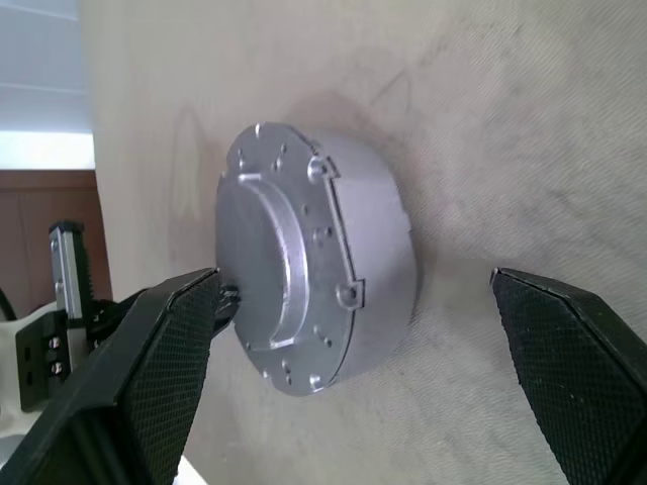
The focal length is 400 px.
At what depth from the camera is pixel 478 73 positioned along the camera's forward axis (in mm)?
99

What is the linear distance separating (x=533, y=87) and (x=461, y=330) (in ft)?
0.211

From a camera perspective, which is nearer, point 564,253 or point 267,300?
point 564,253

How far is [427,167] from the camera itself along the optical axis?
4.55 inches

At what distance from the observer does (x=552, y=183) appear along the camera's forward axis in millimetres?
89

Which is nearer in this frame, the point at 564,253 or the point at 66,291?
the point at 564,253

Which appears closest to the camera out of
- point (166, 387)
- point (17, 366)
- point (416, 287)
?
point (166, 387)

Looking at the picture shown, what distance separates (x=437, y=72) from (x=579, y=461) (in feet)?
0.314

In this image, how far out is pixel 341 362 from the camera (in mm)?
105

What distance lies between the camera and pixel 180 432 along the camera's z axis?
0.238ft

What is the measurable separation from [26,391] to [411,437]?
0.163 meters

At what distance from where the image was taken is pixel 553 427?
76 millimetres

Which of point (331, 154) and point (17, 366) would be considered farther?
point (17, 366)

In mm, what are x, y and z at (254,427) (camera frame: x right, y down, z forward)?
(-37, 105, 224)

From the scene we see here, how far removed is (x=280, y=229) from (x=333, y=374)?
0.042m

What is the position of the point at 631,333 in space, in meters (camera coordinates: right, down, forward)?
(0.053, 0.015, 0.066)

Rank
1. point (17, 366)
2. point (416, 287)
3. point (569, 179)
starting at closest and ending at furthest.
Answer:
point (569, 179) → point (416, 287) → point (17, 366)

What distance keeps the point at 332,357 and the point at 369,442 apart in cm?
6.0

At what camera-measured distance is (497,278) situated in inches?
3.69

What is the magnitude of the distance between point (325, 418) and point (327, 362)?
0.072 meters

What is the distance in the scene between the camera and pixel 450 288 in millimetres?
113

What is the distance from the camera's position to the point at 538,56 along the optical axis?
0.288ft

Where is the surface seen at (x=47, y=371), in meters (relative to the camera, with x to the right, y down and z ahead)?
(-0.117, 0.055, 0.168)
